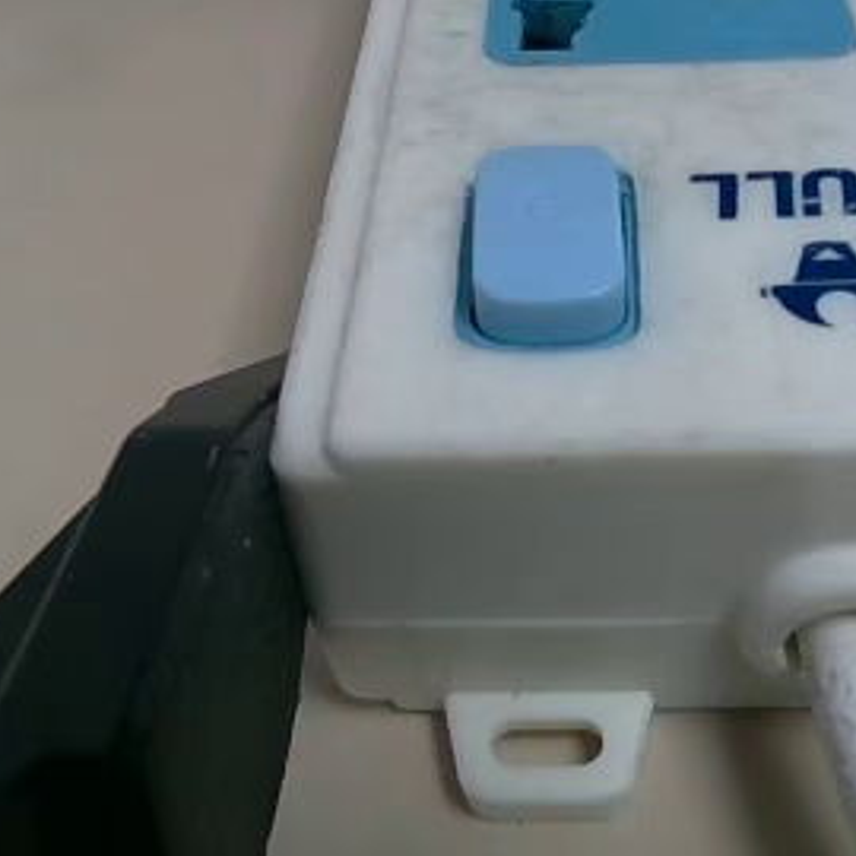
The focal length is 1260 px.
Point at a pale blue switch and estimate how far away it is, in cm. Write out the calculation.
Position in the image: (550, 242)
Edge pixels: (461, 248), (635, 248)
Span in pixels = 635 - 461 = 174 px
True span ≈ 1.2 cm
Distance = focal length * true span / span in pixels = 1260 * 1.2 / 174 = 8.7 cm
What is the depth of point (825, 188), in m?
0.096
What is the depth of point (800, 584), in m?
0.085
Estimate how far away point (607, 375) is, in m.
0.084
